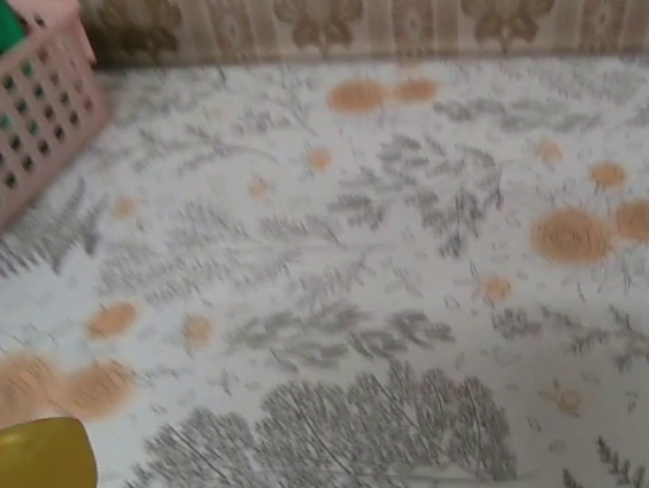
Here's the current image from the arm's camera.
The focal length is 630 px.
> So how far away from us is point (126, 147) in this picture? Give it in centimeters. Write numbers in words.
Forty-two centimetres
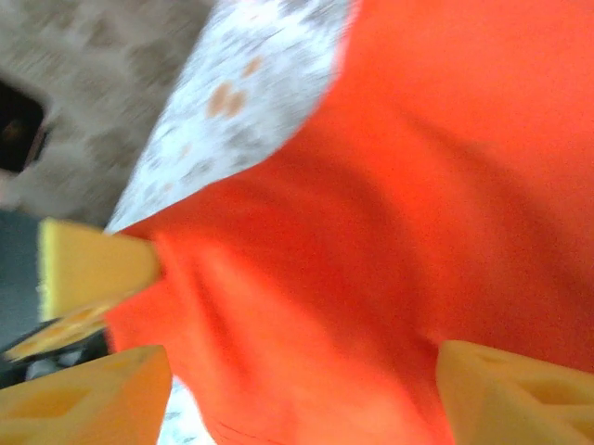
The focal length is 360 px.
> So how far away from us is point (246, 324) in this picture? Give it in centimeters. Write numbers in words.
Fourteen centimetres
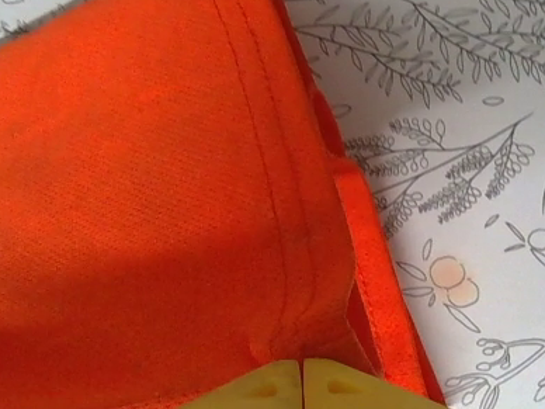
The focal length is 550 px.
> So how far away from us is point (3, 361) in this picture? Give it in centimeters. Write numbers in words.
Nineteen centimetres
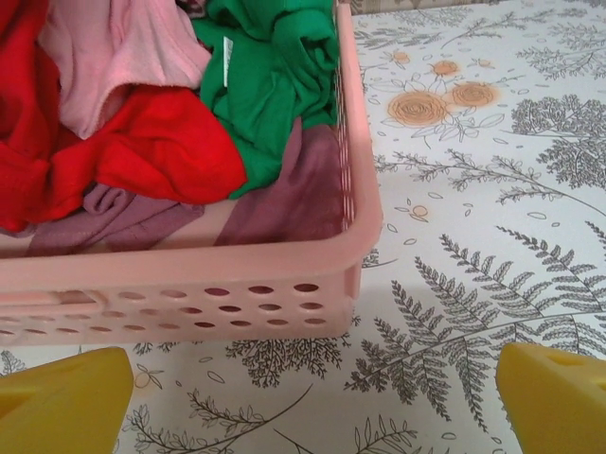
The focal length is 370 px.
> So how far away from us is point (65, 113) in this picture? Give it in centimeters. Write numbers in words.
Eighteen centimetres
